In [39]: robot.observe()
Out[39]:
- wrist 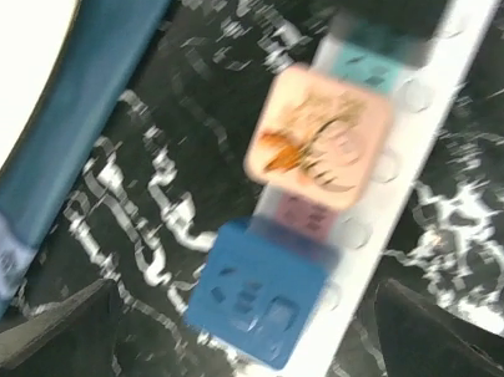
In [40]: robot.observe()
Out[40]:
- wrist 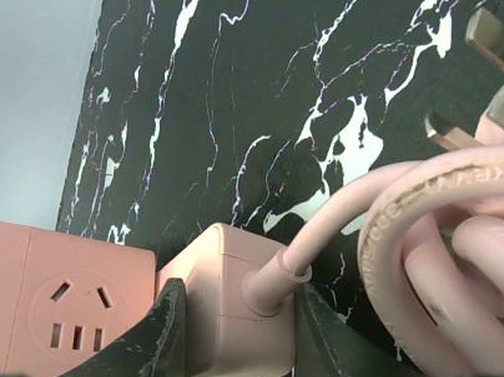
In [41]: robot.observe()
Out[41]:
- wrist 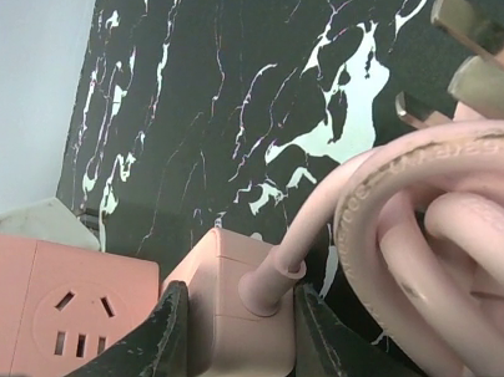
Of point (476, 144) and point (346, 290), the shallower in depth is point (476, 144).
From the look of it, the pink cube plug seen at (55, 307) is six inches from the camera.
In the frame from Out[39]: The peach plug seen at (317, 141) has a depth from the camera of nine inches.
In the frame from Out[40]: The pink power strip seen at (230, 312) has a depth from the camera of five inches.
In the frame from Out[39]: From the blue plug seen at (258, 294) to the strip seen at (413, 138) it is five inches.
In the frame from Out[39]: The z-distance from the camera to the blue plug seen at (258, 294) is nine inches.
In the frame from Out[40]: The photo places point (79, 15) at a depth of fourteen inches.
